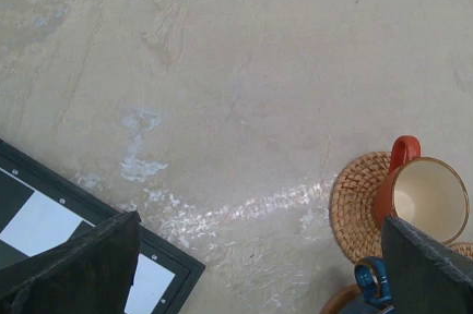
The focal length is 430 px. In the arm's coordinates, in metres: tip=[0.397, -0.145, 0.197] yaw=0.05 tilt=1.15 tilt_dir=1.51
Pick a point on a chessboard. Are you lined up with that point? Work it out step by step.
Chessboard: pixel (0, 208)
Going straight down, the gripper lands at: (211, 255)
Error right in the image: about -0.136 m
Error up in the image: about 0.025 m
Image right, in the arm's axes = (cos(yaw), sin(yaw)) = (cos(0.05), sin(0.05)) = (0.999, 0.050)
Image up, in the arm's axes = (-sin(yaw), cos(yaw)) = (-0.050, 0.999)
Move = error right * image right + error up * image up = -0.136 * (0.999, 0.050) + 0.025 * (-0.050, 0.999) = (-0.137, 0.018) m
Goal = tip + move = (0.397, -0.145) + (-0.137, 0.018) = (0.260, -0.127) m
Length of the move = sqrt((-0.137)^2 + 0.018^2) = 0.138 m
Lined up (within 0.02 m)? 0.138 >= 0.02, so no
